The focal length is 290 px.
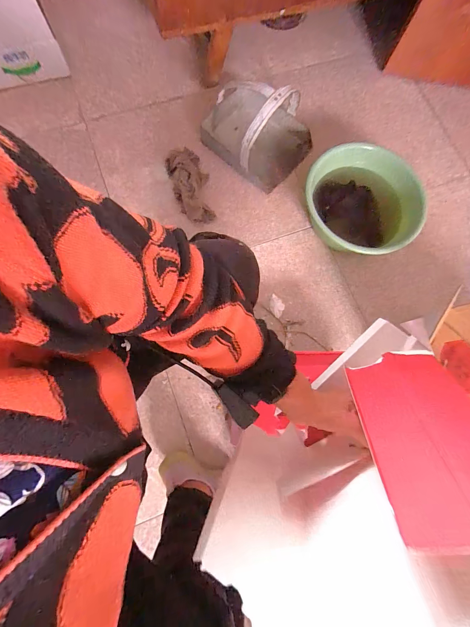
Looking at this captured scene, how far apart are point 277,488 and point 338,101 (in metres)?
1.20

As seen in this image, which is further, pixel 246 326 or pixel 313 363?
pixel 313 363

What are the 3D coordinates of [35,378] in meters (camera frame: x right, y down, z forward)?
(-0.106, 0.035, 0.156)

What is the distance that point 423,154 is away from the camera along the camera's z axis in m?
1.00

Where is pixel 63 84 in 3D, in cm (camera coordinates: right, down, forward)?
(-54.5, -72.7, 93.1)

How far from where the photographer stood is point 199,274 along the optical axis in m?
0.29

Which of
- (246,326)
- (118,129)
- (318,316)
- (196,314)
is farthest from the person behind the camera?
(118,129)

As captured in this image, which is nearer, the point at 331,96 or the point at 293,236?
the point at 293,236

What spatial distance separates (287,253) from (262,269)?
0.09m

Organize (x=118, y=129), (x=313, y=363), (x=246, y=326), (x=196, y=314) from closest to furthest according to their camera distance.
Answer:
(x=196, y=314) < (x=246, y=326) < (x=313, y=363) < (x=118, y=129)

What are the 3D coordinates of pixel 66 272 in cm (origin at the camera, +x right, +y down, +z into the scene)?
(-10.2, -2.5, 17.7)

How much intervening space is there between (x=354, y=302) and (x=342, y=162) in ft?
1.40

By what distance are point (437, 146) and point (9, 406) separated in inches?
52.41

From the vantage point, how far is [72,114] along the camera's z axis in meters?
0.96

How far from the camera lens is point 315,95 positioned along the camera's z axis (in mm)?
1030

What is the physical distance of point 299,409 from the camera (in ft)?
1.28

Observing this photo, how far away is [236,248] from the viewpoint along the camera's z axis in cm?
39.2

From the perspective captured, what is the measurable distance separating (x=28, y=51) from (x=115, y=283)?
1.13m

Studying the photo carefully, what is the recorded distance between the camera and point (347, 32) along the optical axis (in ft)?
3.25

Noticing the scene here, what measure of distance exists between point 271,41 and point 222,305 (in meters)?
1.20

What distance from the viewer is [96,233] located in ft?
0.62

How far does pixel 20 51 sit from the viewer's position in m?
0.86

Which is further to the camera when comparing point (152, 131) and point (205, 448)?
point (152, 131)
